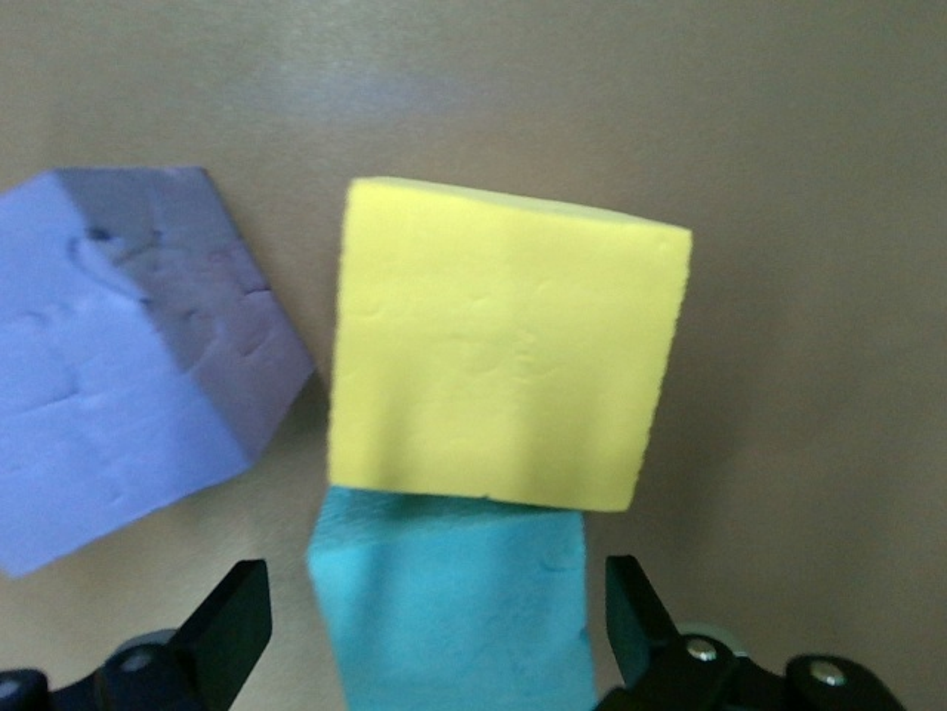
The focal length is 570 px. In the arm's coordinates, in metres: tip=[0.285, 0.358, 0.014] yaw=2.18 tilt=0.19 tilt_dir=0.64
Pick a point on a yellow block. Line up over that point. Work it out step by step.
Yellow block: pixel (505, 336)
Where the gripper would land: (439, 566)
Offset right in the image ≈ 0.016 m
Offset up in the image ≈ 0.078 m
Image right, in the arm's axes = (cos(yaw), sin(yaw)) = (cos(2.18), sin(2.18)) = (-0.572, 0.820)
Image up, in the arm's axes = (-sin(yaw), cos(yaw)) = (-0.820, -0.572)
Move = offset right * image right + offset up * image up = 0.016 * (-0.572, 0.820) + 0.078 * (-0.820, -0.572) = (-0.073, -0.031) m
Target = tip + move = (0.285, 0.358) + (-0.073, -0.031) = (0.212, 0.327) m
Distance to move = sqrt((-0.073)^2 + (-0.031)^2) = 0.079 m
Lined up to begin with (within 0.02 m)? 0.079 >= 0.02, so no
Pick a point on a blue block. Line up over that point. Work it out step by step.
Blue block: pixel (452, 599)
Where the gripper would land: (439, 566)
Offset right in the image ≈ 0.005 m
Offset up in the image ≈ 0.021 m (measured in the arm's xy plane; from this camera angle, the point appears below the landing spot)
Image right, in the arm's axes = (cos(yaw), sin(yaw)) = (cos(2.18), sin(2.18)) = (-0.572, 0.820)
Image up, in the arm's axes = (-sin(yaw), cos(yaw)) = (-0.820, -0.572)
Move = offset right * image right + offset up * image up = 0.005 * (-0.572, 0.820) + 0.021 * (-0.820, -0.572) = (-0.020, -0.008) m
Target = tip + move = (0.285, 0.358) + (-0.020, -0.008) = (0.265, 0.350) m
Distance to move = sqrt((-0.020)^2 + (-0.008)^2) = 0.022 m
Lined up to begin with (within 0.02 m)? 0.022 >= 0.02, so no
